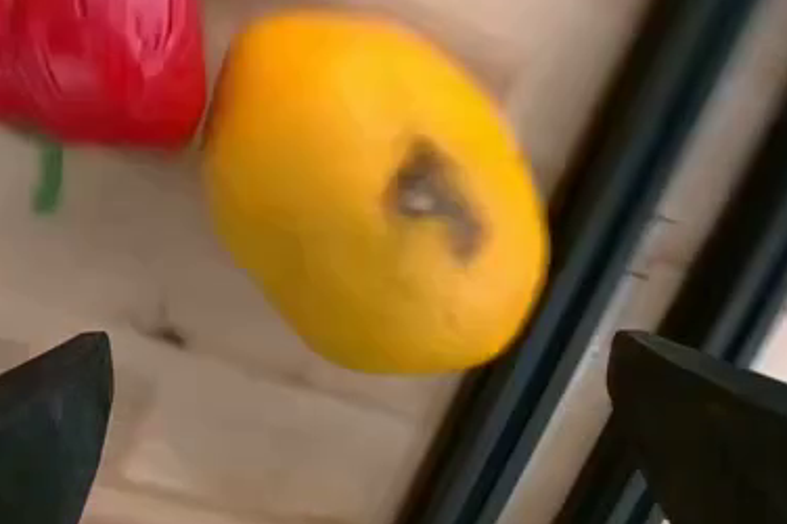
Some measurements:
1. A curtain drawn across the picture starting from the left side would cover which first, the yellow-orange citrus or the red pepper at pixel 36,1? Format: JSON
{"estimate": "the red pepper"}
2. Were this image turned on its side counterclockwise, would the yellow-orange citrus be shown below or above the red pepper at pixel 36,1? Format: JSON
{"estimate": "above"}
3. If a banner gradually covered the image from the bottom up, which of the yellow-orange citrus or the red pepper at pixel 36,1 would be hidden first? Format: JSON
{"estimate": "the yellow-orange citrus"}
